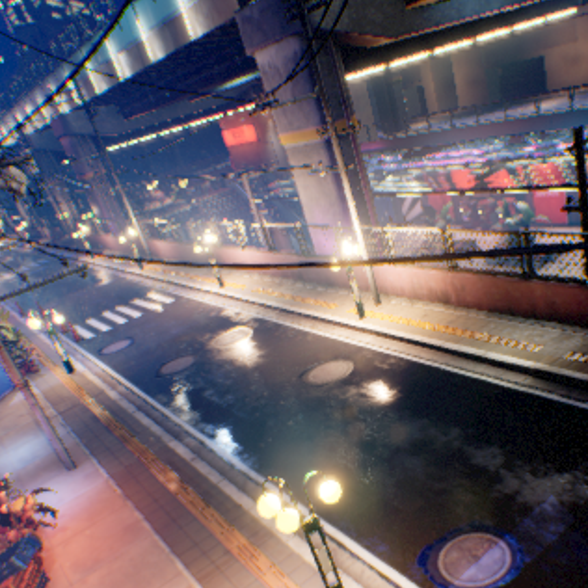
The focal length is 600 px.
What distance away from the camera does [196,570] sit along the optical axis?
9406 millimetres

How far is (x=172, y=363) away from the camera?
19883 millimetres

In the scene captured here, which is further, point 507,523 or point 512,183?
point 512,183

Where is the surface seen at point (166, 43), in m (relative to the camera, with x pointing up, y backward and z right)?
(11.08, -30.34, -5.61)

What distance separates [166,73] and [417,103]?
49.8 m

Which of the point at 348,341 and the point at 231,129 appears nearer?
the point at 348,341

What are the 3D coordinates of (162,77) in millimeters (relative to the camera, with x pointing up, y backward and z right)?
(12386, -38976, -7497)

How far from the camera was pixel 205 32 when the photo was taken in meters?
26.9

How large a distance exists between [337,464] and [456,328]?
222 inches

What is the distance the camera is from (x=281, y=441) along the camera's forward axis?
12904 mm

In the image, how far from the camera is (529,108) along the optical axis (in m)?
53.6

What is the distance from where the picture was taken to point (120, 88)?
39486mm

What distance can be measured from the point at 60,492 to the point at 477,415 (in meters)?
9.35

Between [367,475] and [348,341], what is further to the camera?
[348,341]

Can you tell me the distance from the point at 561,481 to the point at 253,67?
27036 millimetres

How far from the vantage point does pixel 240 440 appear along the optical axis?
13564 millimetres

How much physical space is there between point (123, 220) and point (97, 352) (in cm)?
2805

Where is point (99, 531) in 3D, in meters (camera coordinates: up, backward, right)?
(-4.66, -11.43, -3.76)

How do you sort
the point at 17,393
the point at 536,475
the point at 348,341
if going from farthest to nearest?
1. the point at 17,393
2. the point at 348,341
3. the point at 536,475

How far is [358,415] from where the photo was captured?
12.9 metres

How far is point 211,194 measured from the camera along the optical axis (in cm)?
6063

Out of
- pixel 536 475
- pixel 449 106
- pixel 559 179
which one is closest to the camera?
pixel 536 475

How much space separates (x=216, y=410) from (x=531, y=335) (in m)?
8.09
